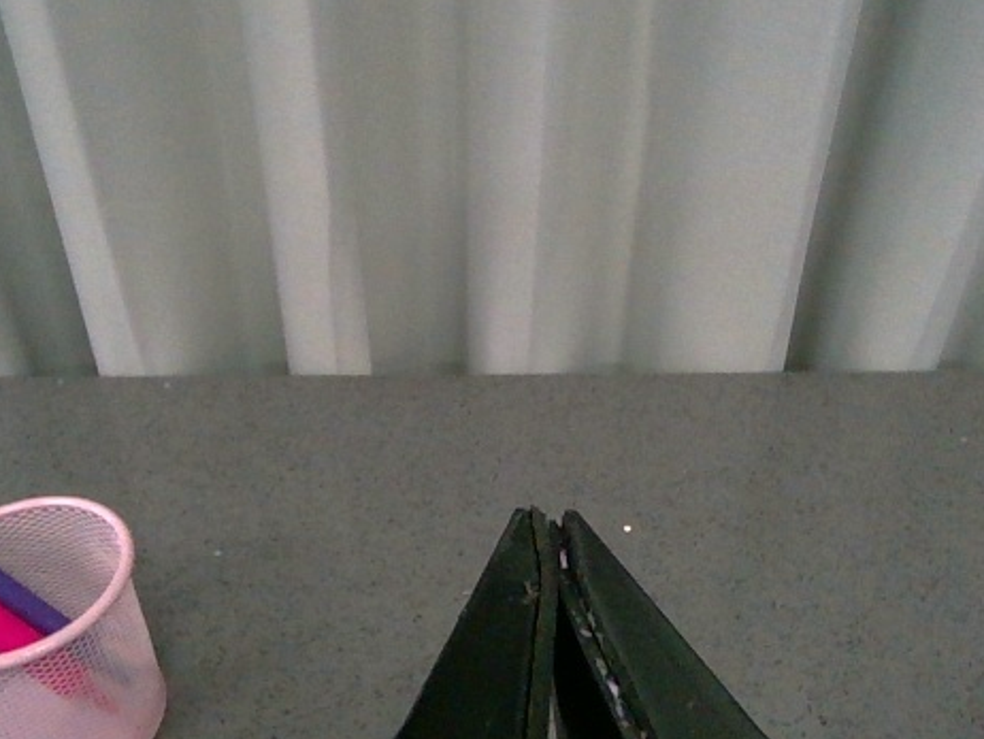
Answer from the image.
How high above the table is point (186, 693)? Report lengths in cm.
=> 0.0 centimeters
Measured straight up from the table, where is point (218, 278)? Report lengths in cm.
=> 5.9 centimeters
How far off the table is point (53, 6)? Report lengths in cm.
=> 27.0 centimeters
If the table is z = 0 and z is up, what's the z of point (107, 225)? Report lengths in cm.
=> 13.0 centimeters
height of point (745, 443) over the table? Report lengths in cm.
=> 0.0 centimeters
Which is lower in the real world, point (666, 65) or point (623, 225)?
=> Point (623, 225)
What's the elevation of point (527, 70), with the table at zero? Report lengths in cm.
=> 22.8 centimeters
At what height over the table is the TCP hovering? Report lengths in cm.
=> 28.2 centimeters
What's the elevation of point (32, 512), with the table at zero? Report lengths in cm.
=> 10.2 centimeters
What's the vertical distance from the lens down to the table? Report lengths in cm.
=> 35.3 centimeters
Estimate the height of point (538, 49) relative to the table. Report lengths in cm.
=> 24.1 centimeters
